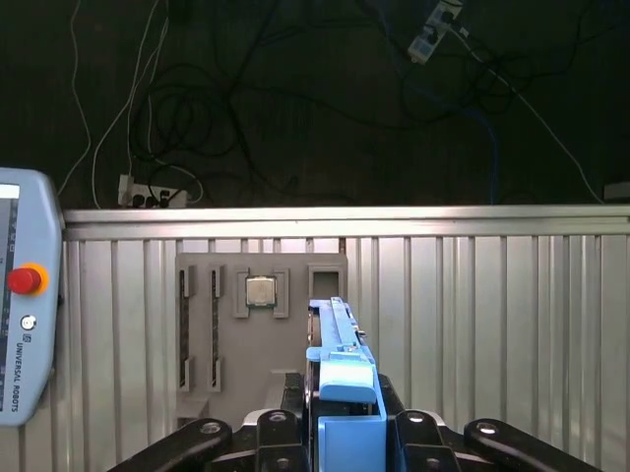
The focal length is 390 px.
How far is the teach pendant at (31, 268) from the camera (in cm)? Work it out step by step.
True size ≈ 28.2 cm
Endpoints: (31, 170), (31, 415)
Apparent size = 415 - 170 = 245 px
Distance = focal length * true size / apparent size = 390 * 28.2 / 245 = 44.9 cm
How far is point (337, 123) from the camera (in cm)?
130.7
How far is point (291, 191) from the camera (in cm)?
131.3
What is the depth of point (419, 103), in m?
1.31
